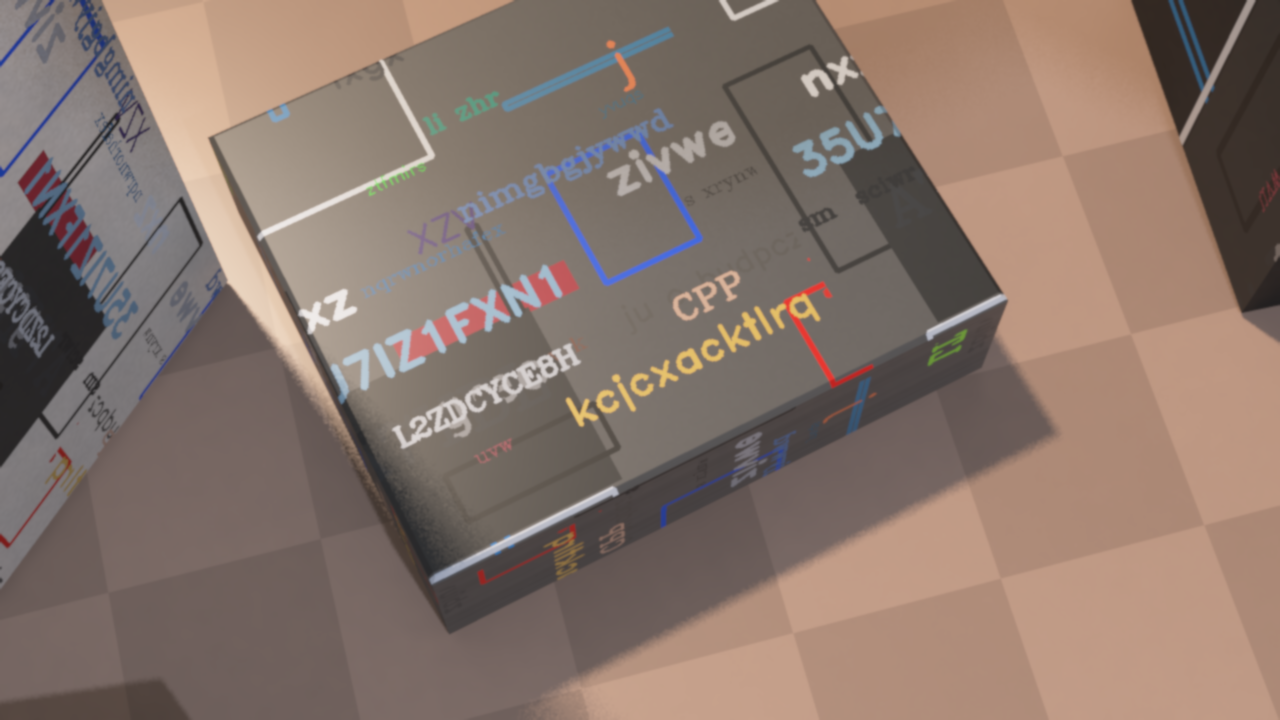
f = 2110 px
How far is pixel <795, 374> away from the box near <602, 271>?
Options: 0.029 m | 0.013 m
0.029 m
Tell me the distance between the camera and the box near <602, 271>.
Options: 0.065 m | 0.280 m | 0.135 m
0.280 m
Estimate depth: pixel <795, 374>.
Options: 0.275 m | 0.188 m | 0.583 m | 0.400 m
0.275 m
Give me the depth of pixel <889, 256>.
Options: 0.180 m | 0.438 m | 0.281 m | 0.682 m
0.281 m
From where this photo was taken, how far away is pixel <104, 261>?
Options: 0.187 m | 0.131 m | 0.268 m
0.268 m
pixel <1051, 636> further than 0.4 m from cam
Options: Yes | No
No
Need depth of pixel <373, 542> from the camera.
Options: 0.182 m | 0.113 m | 0.293 m | 0.472 m
0.293 m
